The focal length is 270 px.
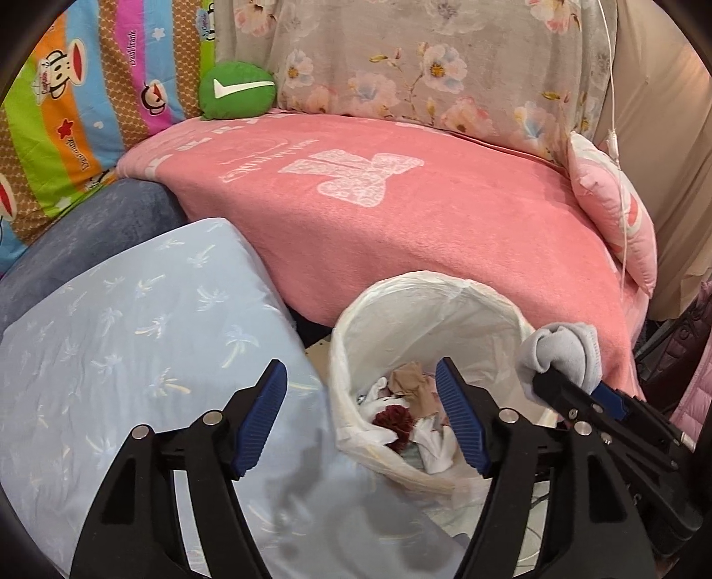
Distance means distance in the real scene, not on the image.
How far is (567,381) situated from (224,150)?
770 mm

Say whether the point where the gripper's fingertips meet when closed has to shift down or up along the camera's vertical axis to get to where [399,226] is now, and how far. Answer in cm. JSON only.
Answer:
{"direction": "up", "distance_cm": 12.3}

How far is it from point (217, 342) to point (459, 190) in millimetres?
461

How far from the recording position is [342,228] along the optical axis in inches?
14.90

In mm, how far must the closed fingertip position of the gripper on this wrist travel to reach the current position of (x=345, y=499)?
132

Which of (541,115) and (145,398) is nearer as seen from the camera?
(145,398)

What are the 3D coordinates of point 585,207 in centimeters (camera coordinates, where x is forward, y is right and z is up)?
(45.4, 51.6, 19.4)

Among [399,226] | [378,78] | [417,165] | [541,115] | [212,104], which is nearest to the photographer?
[399,226]

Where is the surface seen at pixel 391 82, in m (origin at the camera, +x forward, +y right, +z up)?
(0.739, 0.102, 0.718)

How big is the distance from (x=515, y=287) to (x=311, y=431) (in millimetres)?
288

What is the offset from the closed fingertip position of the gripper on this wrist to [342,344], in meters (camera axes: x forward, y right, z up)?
(0.122, -0.018, -0.014)

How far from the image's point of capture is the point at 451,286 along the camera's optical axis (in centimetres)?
32.7

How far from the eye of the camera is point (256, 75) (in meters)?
0.852

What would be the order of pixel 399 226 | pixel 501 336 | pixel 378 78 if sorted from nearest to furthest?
pixel 501 336, pixel 399 226, pixel 378 78

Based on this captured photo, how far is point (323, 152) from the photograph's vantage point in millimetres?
554

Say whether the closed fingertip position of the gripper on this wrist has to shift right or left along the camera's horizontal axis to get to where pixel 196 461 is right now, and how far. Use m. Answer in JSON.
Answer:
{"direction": "left", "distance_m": 0.045}

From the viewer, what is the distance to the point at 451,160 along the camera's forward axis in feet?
1.905

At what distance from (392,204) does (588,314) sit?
1.093ft

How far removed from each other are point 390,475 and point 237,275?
292 mm

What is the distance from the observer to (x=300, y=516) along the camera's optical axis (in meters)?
0.153

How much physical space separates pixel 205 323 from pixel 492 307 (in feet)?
1.133

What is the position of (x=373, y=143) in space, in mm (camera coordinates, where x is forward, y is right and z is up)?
(619, 27, 372)

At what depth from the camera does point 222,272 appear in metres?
0.333

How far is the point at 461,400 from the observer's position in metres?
0.089

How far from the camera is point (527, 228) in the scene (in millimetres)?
397

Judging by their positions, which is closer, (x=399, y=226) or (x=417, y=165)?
(x=399, y=226)

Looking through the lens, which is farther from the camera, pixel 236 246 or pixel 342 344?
pixel 236 246
